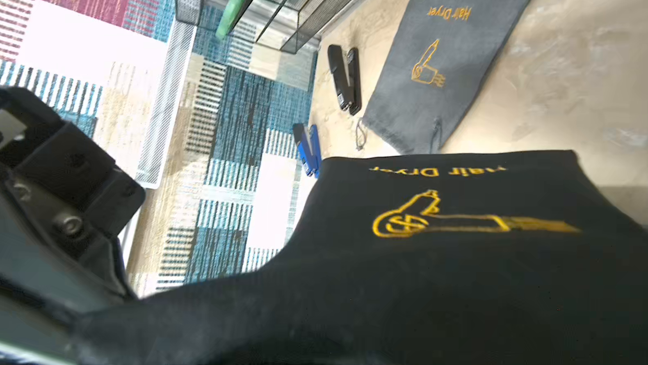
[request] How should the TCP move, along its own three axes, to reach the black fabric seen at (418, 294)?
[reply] Relative to the gripper's fingertips, the black fabric seen at (418, 294) is positioned 0.024 m right, 0.026 m up and 0.015 m back.
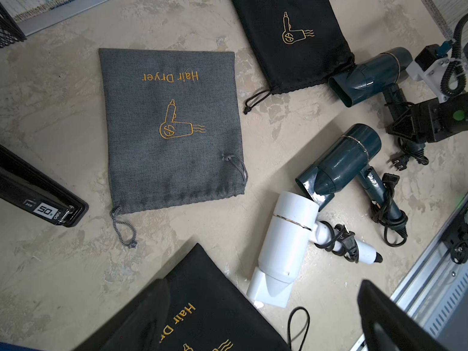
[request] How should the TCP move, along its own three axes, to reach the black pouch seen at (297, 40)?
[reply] Relative to the gripper's fingertips, the black pouch seen at (297, 40) is positioned 0.066 m right, 0.130 m up and 0.413 m forward.
